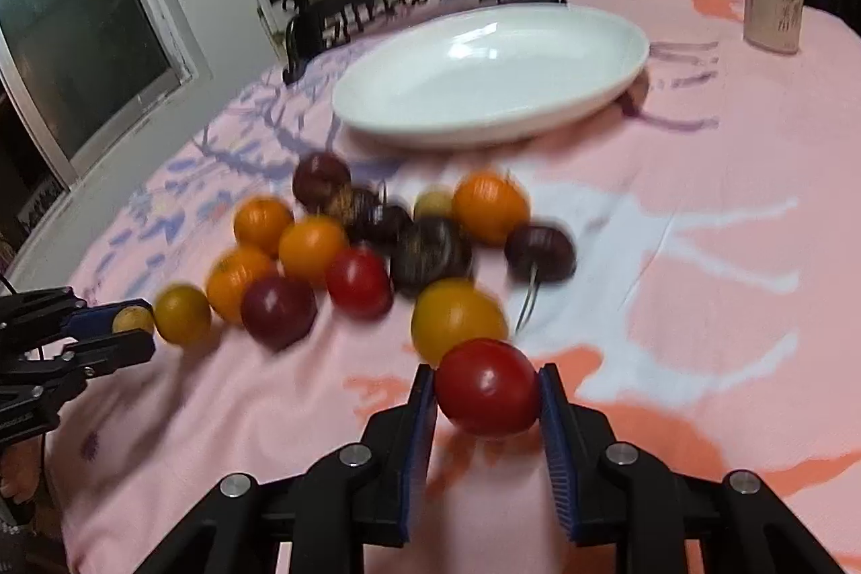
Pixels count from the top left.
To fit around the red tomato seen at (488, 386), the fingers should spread 3 centimeters.
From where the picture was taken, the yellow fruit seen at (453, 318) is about 14 centimeters away.
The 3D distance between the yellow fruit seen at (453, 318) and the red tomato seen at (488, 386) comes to 4 centimeters.
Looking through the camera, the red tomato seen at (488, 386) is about 11 centimeters away.
